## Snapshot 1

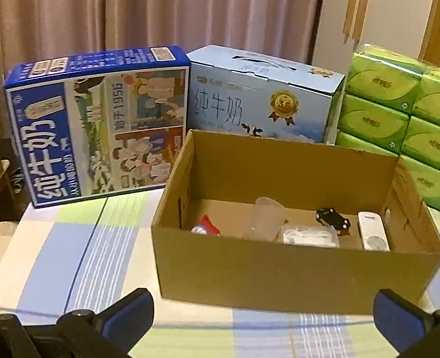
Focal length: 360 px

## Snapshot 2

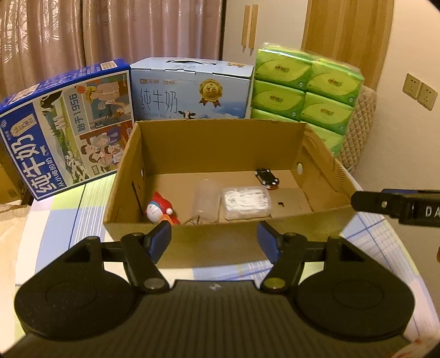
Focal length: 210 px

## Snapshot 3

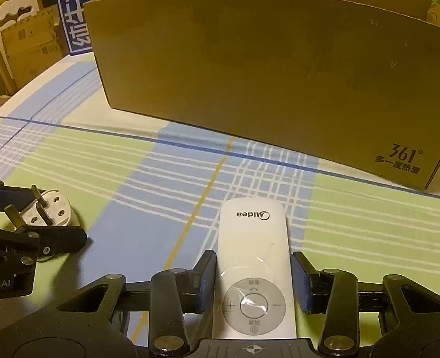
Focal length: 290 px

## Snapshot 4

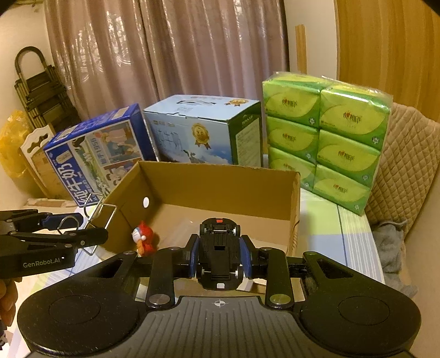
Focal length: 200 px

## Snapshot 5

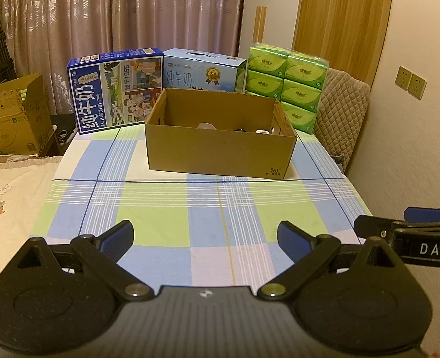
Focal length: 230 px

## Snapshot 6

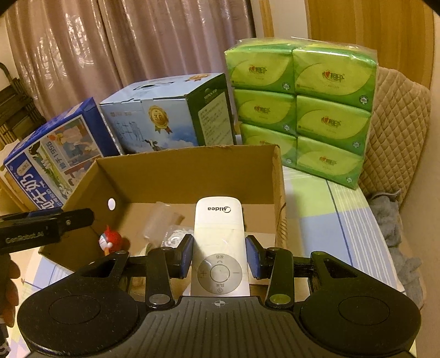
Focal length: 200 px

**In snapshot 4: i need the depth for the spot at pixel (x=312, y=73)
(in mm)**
It's roughly 597 mm from the lens.

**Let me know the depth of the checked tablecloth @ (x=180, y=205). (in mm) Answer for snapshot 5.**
About 474 mm from the camera.

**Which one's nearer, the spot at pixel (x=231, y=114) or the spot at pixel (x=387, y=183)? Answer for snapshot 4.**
It looks like the spot at pixel (x=231, y=114) is nearer.

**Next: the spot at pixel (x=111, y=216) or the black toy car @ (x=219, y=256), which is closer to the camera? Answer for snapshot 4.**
Looks like the black toy car @ (x=219, y=256).

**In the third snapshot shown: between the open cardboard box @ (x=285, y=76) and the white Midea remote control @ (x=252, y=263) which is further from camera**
The open cardboard box is farther.

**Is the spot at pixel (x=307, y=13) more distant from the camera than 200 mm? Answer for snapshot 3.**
No

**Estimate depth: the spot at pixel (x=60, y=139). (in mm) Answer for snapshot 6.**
About 315 mm from the camera.

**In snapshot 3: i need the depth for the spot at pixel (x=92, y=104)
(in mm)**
328 mm from the camera.

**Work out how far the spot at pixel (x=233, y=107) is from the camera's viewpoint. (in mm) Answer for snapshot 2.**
About 379 mm.

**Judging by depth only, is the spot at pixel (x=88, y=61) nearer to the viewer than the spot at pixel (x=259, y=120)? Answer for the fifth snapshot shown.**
Yes

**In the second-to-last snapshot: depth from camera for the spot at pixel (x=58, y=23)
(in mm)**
Approximately 1032 mm.

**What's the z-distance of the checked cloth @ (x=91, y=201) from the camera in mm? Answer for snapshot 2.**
It's roughly 353 mm from the lens.

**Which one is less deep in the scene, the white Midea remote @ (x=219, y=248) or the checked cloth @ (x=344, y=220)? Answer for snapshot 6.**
The white Midea remote is closer.

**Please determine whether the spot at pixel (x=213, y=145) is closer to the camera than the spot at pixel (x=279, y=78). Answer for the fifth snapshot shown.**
Yes

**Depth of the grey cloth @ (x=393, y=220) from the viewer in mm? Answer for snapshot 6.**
About 485 mm from the camera.

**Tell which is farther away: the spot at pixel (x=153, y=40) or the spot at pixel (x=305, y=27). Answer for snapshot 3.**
The spot at pixel (x=153, y=40).

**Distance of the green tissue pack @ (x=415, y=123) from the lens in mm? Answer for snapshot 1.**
549 mm or so.

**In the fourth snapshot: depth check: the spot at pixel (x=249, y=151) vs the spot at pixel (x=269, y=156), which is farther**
I'd go with the spot at pixel (x=269, y=156).

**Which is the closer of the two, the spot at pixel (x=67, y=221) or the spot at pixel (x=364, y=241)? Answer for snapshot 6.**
That's the spot at pixel (x=67, y=221).

